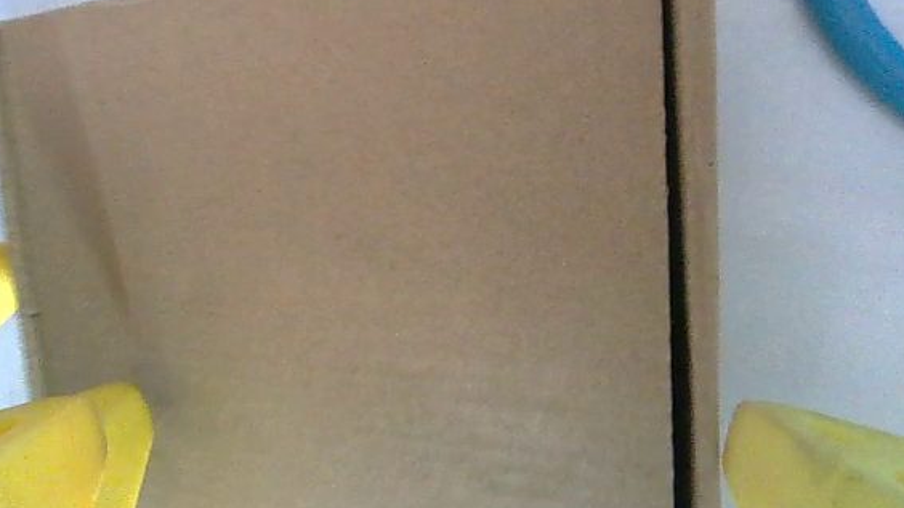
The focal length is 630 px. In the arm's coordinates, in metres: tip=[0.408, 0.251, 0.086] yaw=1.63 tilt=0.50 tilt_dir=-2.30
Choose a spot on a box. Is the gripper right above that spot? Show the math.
Box: pixel (377, 268)
Spot straight below the gripper: (444, 394)
Error right in the image ≈ -0.013 m
Error up in the image ≈ 0.021 m
Image right, in the arm's axes = (cos(yaw), sin(yaw)) = (cos(1.63), sin(1.63)) = (-0.059, 0.998)
Image up, in the arm's axes = (-sin(yaw), cos(yaw)) = (-0.998, -0.059)
Move = error right × image right + error up × image up = -0.013 × (-0.059, 0.998) + 0.021 × (-0.998, -0.059) = (-0.020, -0.014) m
New position = tip + move = (0.408, 0.251) + (-0.020, -0.014) = (0.388, 0.237) m
Length of the move = √((-0.020)² + (-0.014)²) = 0.024 m
Lined up (within 0.02 m)? 0.024 ≥ 0.02, so no
